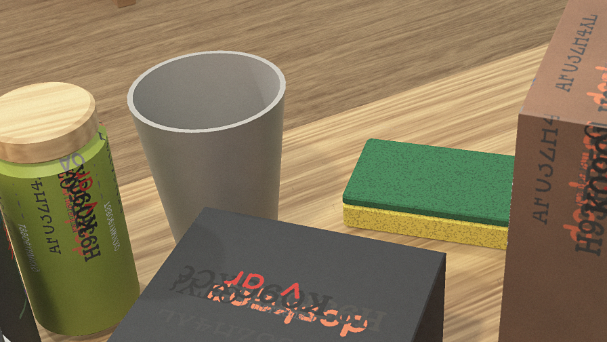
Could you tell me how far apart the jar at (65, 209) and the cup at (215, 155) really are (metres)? 0.081 meters
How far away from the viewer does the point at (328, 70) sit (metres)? 2.455 meters
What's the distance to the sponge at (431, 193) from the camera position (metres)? 0.563 meters
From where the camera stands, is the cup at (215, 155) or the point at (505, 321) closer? The point at (505, 321)
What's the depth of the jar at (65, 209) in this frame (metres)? 0.460 meters
